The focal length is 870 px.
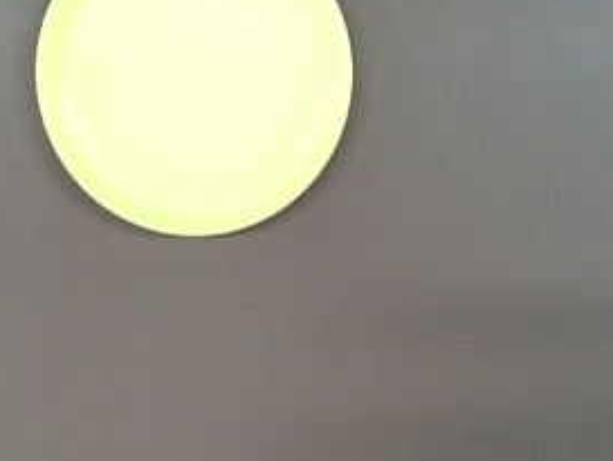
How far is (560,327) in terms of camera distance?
57.6cm

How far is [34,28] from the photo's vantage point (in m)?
0.513

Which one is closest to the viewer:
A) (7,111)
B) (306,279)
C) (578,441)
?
(7,111)

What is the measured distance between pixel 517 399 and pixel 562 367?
35mm

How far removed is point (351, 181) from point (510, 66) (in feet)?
0.383

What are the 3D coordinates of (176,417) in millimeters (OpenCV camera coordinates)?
(-85, 121, 552)

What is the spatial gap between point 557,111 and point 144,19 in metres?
0.256

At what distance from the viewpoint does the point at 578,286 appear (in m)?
0.574

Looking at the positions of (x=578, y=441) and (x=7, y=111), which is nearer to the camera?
(x=7, y=111)

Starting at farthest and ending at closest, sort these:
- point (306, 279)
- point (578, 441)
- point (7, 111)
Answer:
point (578, 441), point (306, 279), point (7, 111)

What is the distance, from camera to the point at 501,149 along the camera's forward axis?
21.94 inches

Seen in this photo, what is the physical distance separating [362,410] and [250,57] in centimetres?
23.4

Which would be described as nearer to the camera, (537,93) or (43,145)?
(43,145)

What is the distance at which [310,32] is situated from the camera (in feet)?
1.721

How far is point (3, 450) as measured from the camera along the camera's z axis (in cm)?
54.0

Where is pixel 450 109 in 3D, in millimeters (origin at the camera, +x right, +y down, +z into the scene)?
(85, -72, 550)

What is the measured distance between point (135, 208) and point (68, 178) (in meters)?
0.046

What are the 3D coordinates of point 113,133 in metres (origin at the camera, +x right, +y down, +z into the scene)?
(-0.116, -0.057, 0.519)

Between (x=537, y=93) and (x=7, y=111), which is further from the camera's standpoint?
(x=537, y=93)

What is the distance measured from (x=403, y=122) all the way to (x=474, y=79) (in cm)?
5.0

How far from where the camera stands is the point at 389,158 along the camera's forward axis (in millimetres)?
549

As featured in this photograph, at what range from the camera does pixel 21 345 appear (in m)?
0.534

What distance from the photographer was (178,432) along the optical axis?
553 millimetres
